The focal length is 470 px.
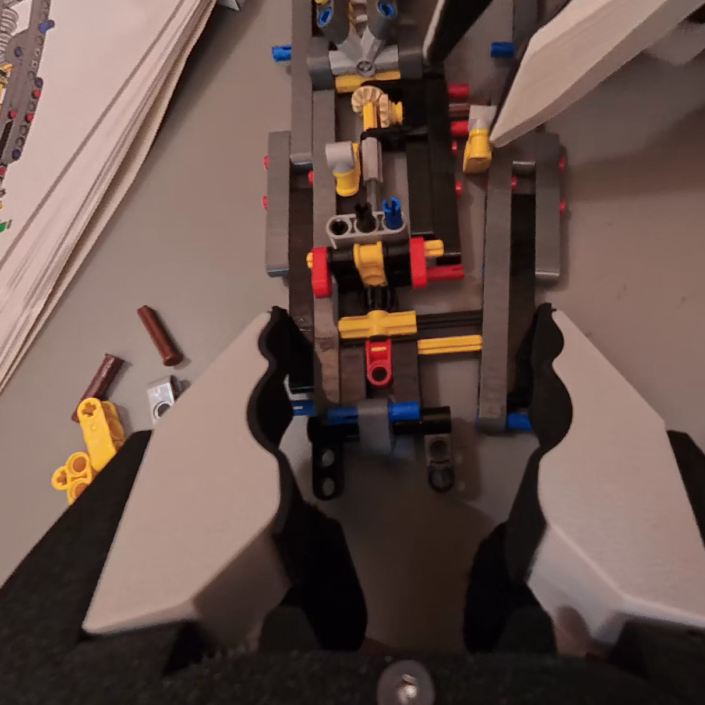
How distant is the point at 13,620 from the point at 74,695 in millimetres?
15

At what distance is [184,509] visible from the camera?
0.078 m

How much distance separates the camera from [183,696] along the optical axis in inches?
2.01

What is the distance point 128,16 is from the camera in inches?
7.82

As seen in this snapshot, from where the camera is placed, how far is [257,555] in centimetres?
6.9

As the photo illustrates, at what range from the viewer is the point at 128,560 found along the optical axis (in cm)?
7.1

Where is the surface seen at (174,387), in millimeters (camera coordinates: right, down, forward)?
(-55, 12, 160)

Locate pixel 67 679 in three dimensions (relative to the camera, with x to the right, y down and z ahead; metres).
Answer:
(-0.032, 0.038, 0.058)

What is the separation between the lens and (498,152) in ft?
0.509

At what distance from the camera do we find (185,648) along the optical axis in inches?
2.37

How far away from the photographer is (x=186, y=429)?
3.75 inches

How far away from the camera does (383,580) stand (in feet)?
0.441

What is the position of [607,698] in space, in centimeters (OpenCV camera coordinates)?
(2.7, 3.6, 4.5)
